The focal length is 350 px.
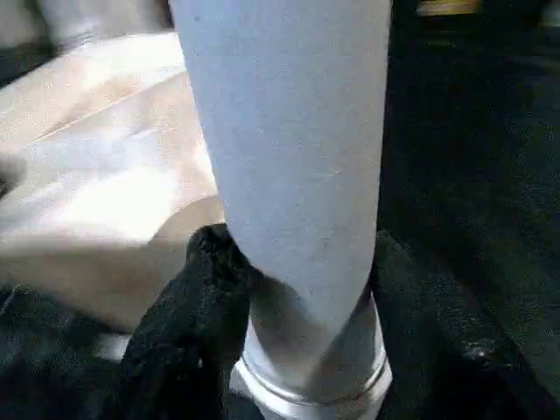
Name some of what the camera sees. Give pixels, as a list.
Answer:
- leg [288, 157]

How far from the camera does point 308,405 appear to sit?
0.279 feet
